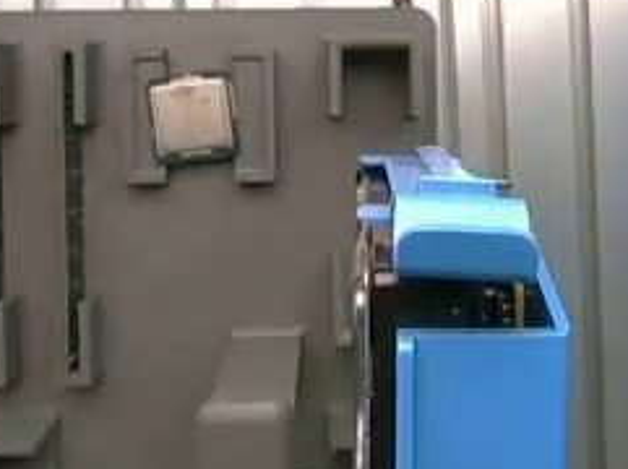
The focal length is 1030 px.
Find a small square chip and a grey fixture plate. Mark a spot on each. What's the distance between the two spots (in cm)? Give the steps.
Small square chip: pixel (191, 121), depth ≈ 44.1 cm
Grey fixture plate: pixel (105, 394), depth ≈ 45.5 cm
Difference across the image ≈ 12.8 cm
Depth difference = 45.5 - 44.1 = 1.4 cm
Total distance = √(difference across the image² + depth difference²) = √(12.8² + 1.4²) = 12.9 cm
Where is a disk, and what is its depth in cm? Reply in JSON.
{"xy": [462, 371], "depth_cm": 11.2}
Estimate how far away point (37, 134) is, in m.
0.45
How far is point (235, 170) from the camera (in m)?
0.44
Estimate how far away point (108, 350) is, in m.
0.45
